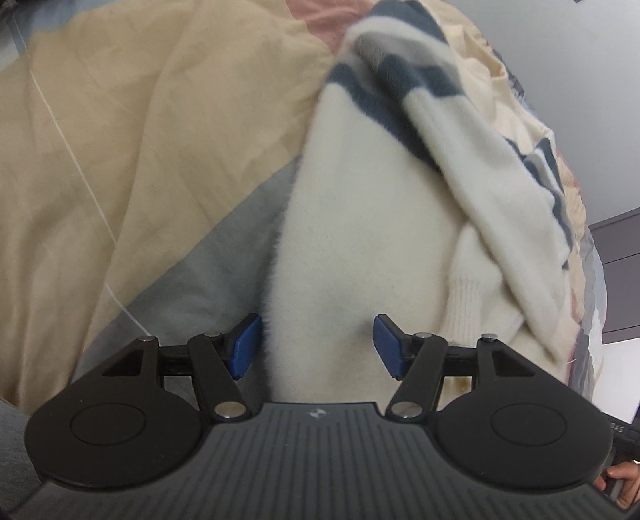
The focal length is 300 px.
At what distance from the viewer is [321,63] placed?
0.724 feet

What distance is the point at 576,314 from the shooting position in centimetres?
40.6

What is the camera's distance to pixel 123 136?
127 mm

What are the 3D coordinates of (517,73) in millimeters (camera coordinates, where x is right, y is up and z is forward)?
(746, 681, 808)

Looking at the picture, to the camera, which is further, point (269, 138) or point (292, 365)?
point (269, 138)

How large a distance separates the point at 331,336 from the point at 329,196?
0.078 m

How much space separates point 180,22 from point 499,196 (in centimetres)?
30.4

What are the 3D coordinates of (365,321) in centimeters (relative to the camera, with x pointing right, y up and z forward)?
(2.5, -3.7, 16.0)

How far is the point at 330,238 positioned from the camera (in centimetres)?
16.5

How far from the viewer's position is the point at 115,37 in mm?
126

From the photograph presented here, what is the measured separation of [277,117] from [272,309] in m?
0.119

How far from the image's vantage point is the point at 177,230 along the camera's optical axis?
0.134 m

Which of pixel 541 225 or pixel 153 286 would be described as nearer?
pixel 153 286

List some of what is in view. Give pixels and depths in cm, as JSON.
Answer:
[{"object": "fuzzy cream sweater", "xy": [352, 248], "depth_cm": 17.0}]

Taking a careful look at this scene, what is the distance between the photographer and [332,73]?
0.209 metres

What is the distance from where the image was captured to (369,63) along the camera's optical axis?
0.216m

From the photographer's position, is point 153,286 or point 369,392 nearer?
point 153,286

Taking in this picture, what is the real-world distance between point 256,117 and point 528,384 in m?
0.184
